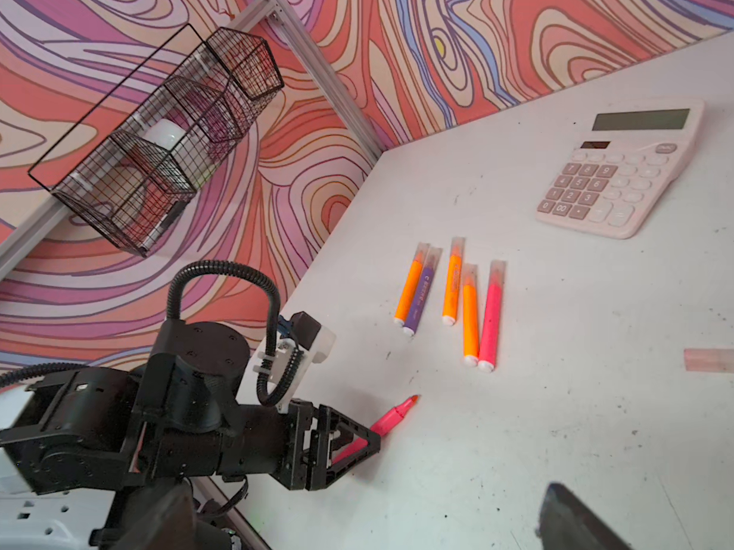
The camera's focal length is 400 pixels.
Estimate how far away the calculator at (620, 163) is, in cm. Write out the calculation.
Physical span ≈ 15.1 cm
Edge pixels: (589, 232), (651, 99)
Span in the image = √((651 − 589)² + (232 − 99)²) = 147 px
Depth = focal length × physical span ÷ span in the image = 400 × 15.1 ÷ 147 = 41.1 cm
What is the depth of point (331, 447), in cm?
37.4
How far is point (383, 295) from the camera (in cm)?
58.6
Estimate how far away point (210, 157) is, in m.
0.602
